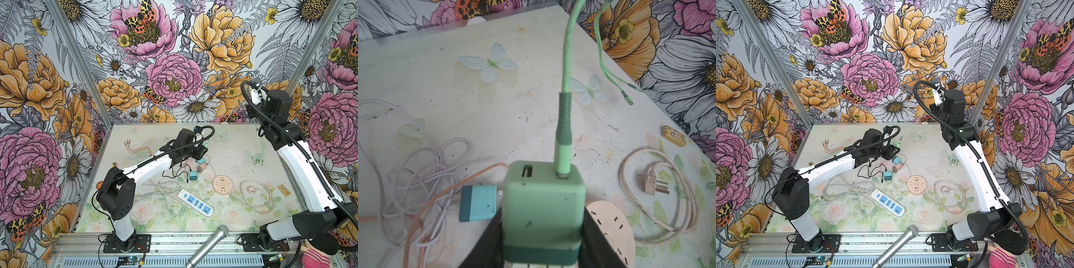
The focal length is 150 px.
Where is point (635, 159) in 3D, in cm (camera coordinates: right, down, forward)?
(21.9, 5.2, 33.2)

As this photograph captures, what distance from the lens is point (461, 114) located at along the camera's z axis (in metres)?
0.271

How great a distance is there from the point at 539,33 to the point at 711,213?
58.1cm

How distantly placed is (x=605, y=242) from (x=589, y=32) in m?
0.643

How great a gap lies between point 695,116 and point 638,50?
251 mm

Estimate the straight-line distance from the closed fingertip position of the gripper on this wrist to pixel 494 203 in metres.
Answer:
0.135

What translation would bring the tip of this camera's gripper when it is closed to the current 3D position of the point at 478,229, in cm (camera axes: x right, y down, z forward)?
(-8.3, 7.6, 12.1)

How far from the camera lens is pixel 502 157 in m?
0.261

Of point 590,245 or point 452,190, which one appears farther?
point 452,190

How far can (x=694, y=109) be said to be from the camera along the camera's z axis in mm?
428

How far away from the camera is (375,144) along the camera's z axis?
222mm

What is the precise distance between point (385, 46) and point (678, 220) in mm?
651

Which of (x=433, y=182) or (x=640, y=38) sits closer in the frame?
(x=433, y=182)

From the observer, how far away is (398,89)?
0.259m

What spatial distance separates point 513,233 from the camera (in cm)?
7.5

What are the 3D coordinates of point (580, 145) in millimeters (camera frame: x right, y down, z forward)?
(89, 23, 309)

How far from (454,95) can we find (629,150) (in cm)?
37.9

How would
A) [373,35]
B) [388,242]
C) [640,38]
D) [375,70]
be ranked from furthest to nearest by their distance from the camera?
1. [640,38]
2. [373,35]
3. [375,70]
4. [388,242]

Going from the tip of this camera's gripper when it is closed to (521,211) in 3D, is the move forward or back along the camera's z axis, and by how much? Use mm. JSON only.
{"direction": "back", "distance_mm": 23}

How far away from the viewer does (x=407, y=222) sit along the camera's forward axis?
0.655 ft

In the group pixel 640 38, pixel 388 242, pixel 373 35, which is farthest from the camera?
pixel 640 38

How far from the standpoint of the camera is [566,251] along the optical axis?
77 mm

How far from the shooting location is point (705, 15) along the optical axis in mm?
328

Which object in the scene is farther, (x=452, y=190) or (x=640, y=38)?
(x=640, y=38)

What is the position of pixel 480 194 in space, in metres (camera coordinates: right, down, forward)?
(-0.076, 0.076, 0.209)

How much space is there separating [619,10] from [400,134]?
2.022 feet

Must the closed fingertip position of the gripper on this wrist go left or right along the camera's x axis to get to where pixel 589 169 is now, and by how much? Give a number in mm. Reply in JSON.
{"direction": "right", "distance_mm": 100}
